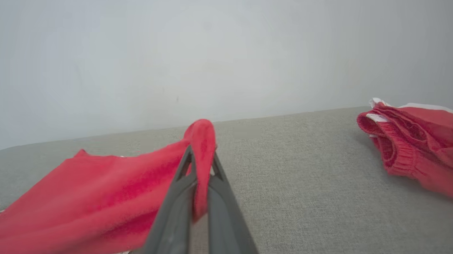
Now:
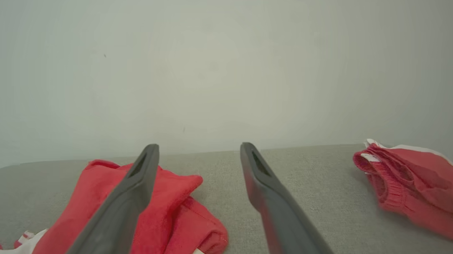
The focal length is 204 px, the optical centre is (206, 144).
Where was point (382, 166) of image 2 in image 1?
[390, 126]
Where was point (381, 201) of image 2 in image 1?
[388, 165]
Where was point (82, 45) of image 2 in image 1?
[56, 13]
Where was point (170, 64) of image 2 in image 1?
[154, 28]
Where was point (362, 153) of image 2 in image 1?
[368, 113]
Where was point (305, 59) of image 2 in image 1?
[305, 14]
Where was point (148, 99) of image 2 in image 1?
[135, 70]
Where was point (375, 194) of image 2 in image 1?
[380, 157]
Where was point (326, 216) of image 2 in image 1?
[327, 184]
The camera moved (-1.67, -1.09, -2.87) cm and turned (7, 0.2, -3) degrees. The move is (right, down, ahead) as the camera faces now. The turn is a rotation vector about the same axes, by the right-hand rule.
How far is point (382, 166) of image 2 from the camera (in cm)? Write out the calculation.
In image 1: (390, 126)
Lens distortion: too large to triangulate
Estimated depth ≈ 26.4 cm
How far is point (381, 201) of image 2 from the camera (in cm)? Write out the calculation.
In image 1: (388, 165)
Lens distortion: too large to triangulate
Estimated depth ≈ 24.6 cm
